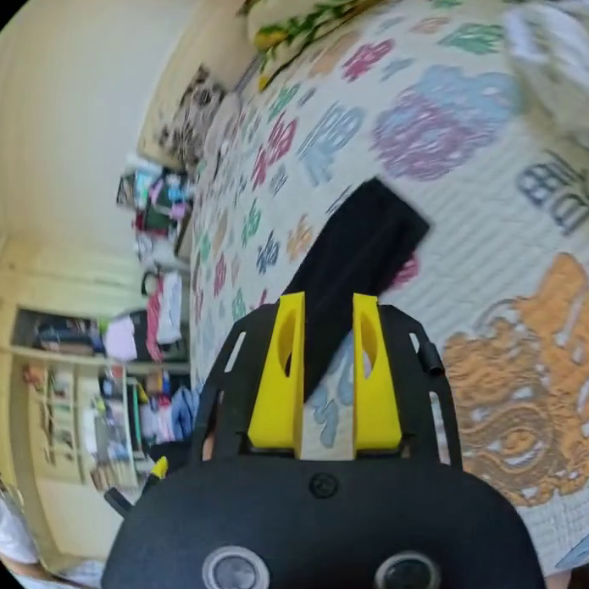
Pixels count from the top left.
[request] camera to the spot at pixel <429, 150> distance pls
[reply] ~0.17 m
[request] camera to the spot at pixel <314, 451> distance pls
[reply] ~0.24 m
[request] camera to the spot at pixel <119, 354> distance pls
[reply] ~1.43 m
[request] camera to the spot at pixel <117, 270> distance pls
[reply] ~2.05 m
